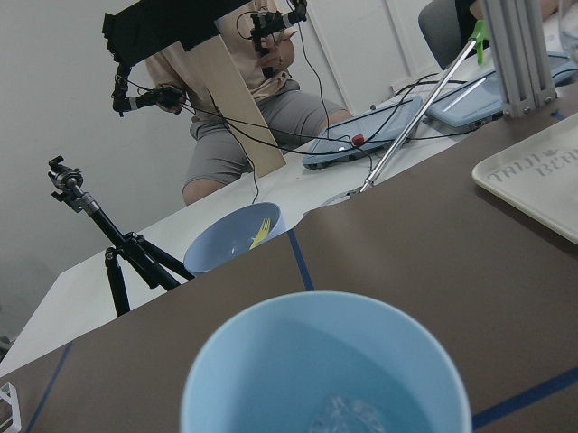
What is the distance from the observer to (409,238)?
493 millimetres

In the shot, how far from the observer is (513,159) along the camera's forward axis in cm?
52.1

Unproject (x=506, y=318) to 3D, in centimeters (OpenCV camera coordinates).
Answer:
(17.9, 8.3, 34.7)

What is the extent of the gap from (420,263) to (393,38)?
7.518 ft

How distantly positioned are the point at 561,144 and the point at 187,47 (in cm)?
88.1

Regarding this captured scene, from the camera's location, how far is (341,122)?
3.917ft

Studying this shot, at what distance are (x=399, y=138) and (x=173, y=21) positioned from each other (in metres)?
0.620

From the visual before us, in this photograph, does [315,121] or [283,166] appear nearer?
[283,166]

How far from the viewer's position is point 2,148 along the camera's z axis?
225.4 cm

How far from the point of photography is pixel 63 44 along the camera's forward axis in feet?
6.979

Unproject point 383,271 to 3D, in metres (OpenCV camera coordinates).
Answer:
(0.104, 0.059, 0.466)

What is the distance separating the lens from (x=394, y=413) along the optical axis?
0.197m

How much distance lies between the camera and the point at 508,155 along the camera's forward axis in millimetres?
524

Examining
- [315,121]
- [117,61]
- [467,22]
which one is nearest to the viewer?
[117,61]

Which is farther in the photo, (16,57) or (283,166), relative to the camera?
(16,57)

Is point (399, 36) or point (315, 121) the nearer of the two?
point (315, 121)

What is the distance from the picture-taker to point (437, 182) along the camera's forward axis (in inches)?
22.19

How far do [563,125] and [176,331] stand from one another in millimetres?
560

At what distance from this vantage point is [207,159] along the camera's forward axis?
1.435 m

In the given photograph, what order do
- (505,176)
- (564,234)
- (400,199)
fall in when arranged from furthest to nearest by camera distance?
(400,199)
(505,176)
(564,234)

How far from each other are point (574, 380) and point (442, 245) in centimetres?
19.3

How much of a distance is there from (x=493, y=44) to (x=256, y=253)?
1.442 ft

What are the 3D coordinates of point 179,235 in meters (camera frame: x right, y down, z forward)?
(-0.297, 0.046, 1.133)
